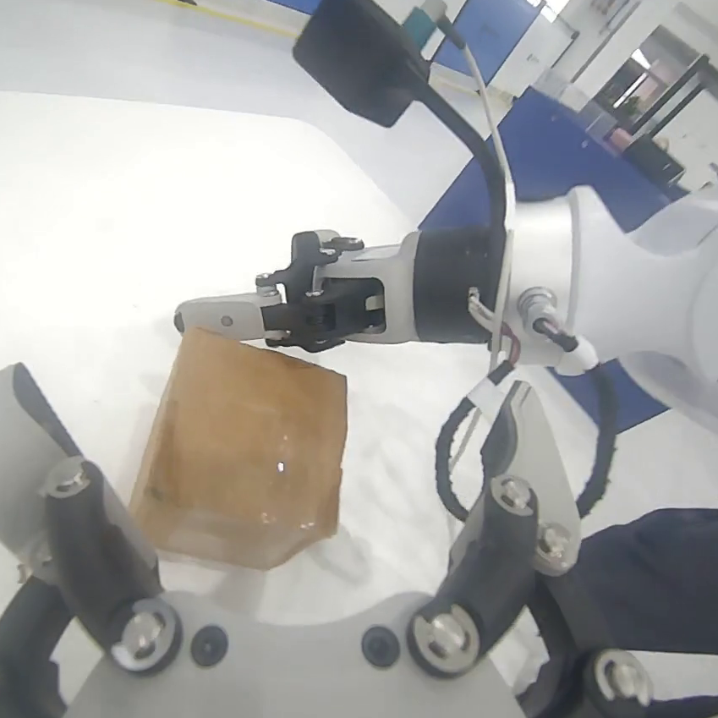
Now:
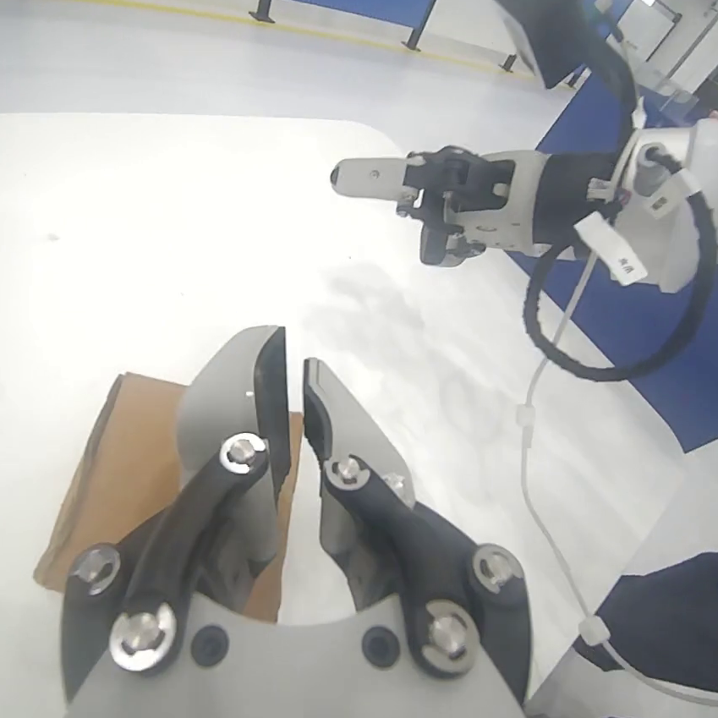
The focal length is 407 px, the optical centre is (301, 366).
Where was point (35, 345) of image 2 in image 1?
out of view
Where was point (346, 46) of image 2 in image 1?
[270, 36]
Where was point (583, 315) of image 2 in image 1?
hidden
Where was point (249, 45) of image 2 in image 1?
[170, 26]
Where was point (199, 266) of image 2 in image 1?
[152, 273]
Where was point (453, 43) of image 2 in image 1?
hidden
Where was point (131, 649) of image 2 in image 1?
on the gripper
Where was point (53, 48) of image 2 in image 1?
out of view
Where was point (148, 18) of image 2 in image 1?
out of view
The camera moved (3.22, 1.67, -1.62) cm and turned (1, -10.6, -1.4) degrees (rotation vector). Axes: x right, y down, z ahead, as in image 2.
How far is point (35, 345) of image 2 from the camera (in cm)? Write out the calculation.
Match in image 1: out of view, so can't triangulate
Depth: about 25.1 cm
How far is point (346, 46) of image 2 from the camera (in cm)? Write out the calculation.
Match in image 1: (270, 36)
Lens distortion: too large to triangulate
Depth: about 281.5 cm
